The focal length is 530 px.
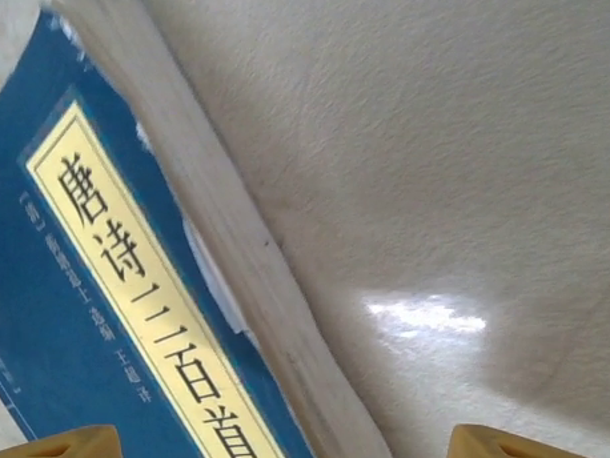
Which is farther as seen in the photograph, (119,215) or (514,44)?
(119,215)

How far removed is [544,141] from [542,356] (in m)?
0.04

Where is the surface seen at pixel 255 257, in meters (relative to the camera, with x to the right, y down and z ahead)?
(-0.011, 0.006, 0.111)

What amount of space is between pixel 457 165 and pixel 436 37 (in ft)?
0.07

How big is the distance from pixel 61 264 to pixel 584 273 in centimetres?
11.6

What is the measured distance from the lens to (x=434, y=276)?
0.10 meters

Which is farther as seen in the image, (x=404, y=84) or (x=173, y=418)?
(x=173, y=418)

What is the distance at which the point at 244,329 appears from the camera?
105 mm

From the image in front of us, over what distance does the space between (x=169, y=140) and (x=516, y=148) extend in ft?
0.21

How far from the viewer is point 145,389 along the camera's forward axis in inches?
5.13

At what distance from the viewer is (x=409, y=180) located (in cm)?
9.8

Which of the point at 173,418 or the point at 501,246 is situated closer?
the point at 501,246

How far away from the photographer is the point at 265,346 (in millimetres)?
107

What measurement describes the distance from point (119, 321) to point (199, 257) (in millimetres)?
37

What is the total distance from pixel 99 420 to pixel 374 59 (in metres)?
0.12

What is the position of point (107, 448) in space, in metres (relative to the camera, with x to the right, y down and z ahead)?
(-0.033, 0.037, 0.084)

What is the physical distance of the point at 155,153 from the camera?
0.10 metres

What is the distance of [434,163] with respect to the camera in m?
0.10

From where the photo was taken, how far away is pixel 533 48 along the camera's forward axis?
0.273ft

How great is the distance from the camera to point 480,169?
0.302 ft

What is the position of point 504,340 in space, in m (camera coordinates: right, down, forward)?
(0.037, 0.021, 0.099)
